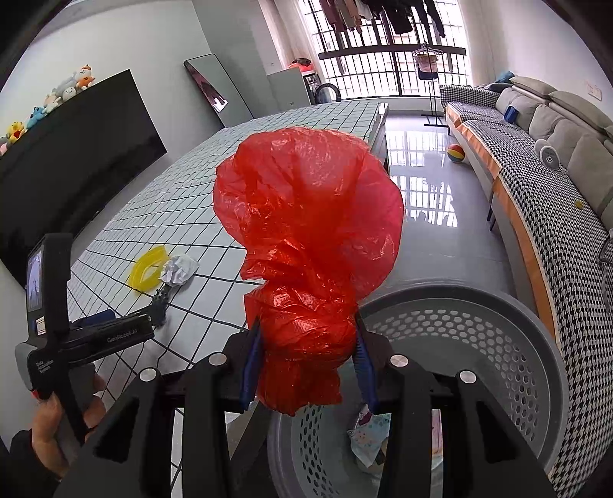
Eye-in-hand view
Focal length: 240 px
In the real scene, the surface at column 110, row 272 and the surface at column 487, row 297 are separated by 58 centimetres, point to point.
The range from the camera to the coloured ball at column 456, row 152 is 156 centimetres.
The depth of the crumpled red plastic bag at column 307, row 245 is 10 centimetres.
